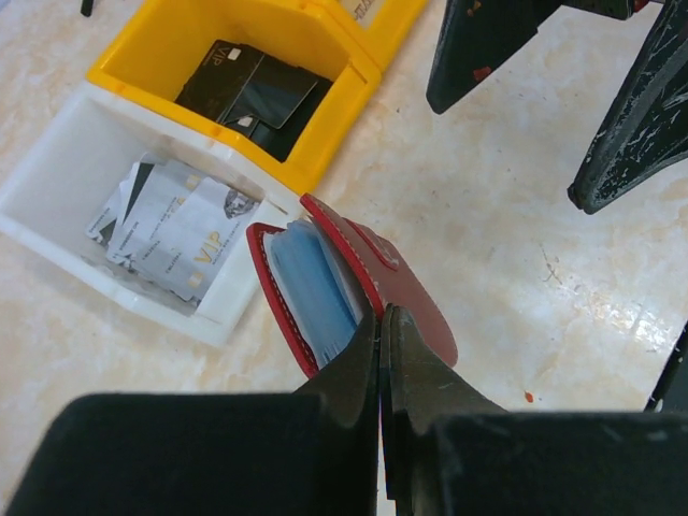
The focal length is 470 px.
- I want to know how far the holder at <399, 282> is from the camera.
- ~166 mm
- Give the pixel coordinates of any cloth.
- I'd need a view that shows the cloth, and this one doesn't.
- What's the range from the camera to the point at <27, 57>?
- ~493 mm
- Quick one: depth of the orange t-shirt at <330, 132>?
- I can't answer that: there isn't an orange t-shirt in the photo.
